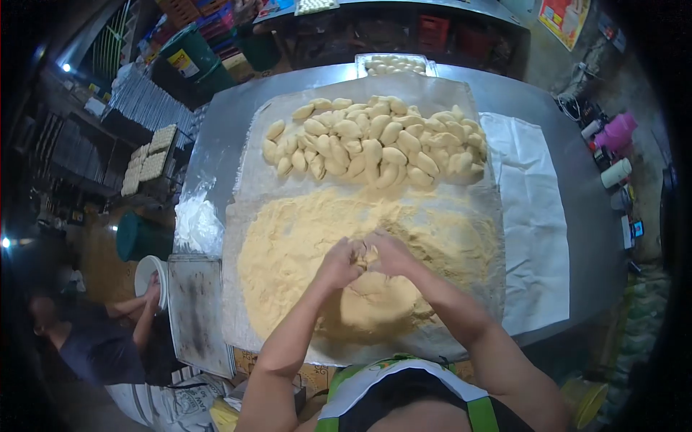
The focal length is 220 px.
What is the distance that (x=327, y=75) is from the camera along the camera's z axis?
825mm

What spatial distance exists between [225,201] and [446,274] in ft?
2.549

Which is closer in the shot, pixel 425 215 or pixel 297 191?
pixel 425 215

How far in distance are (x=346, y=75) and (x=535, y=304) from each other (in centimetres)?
115.8

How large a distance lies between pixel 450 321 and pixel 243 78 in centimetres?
289.2

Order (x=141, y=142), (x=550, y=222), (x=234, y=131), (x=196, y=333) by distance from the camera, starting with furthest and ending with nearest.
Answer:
(x=141, y=142)
(x=234, y=131)
(x=196, y=333)
(x=550, y=222)

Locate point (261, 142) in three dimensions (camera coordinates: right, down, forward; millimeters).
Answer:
(-290, -289, 755)

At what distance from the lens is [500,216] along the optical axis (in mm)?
573

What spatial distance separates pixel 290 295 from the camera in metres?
0.621

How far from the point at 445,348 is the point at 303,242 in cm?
53.2

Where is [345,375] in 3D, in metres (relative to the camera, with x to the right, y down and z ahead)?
(0.016, 0.433, 0.502)

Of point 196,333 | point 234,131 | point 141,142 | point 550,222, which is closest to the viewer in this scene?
point 550,222

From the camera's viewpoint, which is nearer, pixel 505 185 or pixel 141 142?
pixel 505 185

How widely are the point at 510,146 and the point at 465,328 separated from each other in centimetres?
69.2

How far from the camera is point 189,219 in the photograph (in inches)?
26.95

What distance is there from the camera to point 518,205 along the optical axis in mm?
564

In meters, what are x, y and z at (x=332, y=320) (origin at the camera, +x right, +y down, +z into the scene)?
(-0.019, 0.276, 0.562)

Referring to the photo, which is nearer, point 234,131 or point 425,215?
point 425,215

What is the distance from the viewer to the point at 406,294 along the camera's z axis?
557 millimetres

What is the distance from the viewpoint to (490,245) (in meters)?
0.564

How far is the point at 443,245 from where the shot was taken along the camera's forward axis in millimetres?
595

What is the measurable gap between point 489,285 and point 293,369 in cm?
57.8

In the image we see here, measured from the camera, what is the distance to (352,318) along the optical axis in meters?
0.552
